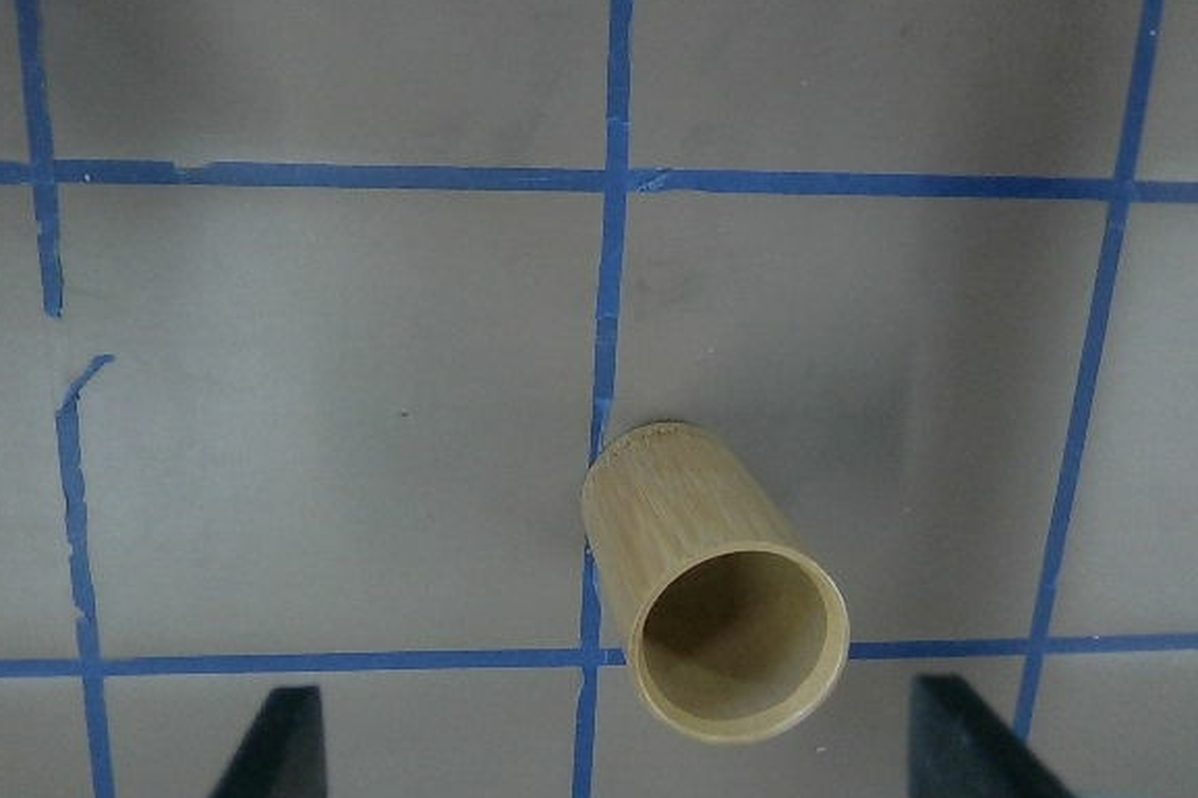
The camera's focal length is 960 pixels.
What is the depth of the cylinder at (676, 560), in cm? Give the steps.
True size ≈ 14.3 cm
Edge pixels: (599, 458), (798, 720)
Size in the image = √((798 − 599)² + (720 − 458)²) = 329 px
Distance from the camera = focal length × true size ÷ size in the image = 960 × 14.3 ÷ 329 = 41.7 cm
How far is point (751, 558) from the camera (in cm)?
41.4
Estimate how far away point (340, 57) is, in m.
0.403
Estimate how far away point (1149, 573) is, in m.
0.503
